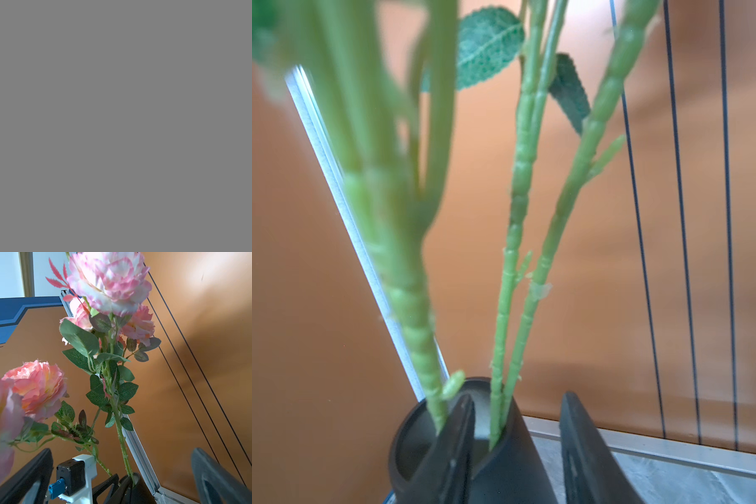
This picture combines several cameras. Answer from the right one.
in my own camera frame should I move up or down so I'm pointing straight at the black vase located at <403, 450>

Down.

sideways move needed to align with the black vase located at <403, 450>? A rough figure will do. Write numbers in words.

Left: six centimetres.

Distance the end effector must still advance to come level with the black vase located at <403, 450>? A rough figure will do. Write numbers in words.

Three centimetres.

